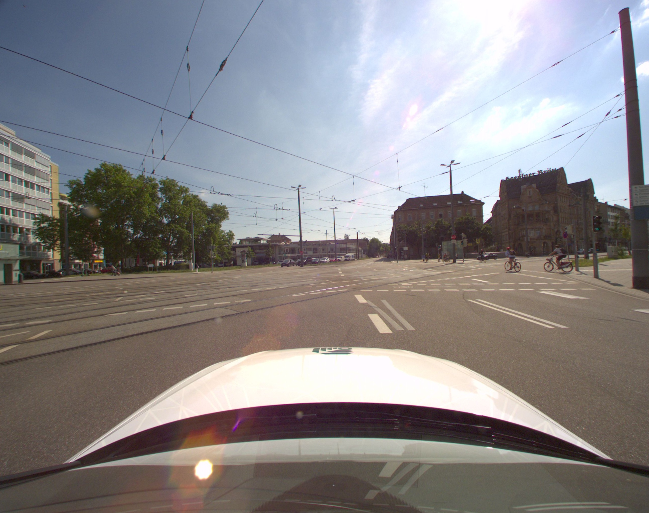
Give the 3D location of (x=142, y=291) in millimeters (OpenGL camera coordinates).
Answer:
(-10481, -2005, -13607)

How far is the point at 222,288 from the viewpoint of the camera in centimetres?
1345

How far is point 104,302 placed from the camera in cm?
964

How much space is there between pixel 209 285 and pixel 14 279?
29090mm

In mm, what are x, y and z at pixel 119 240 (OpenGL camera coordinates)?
(-36540, 2587, -42245)

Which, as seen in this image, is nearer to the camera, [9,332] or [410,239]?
[9,332]

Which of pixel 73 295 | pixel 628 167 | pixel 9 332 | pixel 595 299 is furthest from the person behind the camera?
pixel 73 295

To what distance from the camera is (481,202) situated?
70923 mm

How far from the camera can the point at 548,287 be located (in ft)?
32.8

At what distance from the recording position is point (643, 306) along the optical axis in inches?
253

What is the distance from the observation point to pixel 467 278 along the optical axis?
13.7 meters

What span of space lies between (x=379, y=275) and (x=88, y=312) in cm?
1525

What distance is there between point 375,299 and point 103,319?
7.76 m

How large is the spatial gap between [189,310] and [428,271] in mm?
17047

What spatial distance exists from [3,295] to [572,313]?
1061 inches

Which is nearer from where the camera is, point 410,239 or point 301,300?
point 301,300

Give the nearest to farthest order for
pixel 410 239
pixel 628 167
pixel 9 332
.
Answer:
1. pixel 9 332
2. pixel 628 167
3. pixel 410 239

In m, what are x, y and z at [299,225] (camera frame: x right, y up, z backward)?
(-5.03, 5.04, -41.91)

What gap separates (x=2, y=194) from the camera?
127 ft

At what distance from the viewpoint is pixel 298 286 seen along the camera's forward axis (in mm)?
12912

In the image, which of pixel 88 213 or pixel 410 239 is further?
pixel 410 239

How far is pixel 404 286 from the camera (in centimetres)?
1098

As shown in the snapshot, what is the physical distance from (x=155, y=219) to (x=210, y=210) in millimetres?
18057
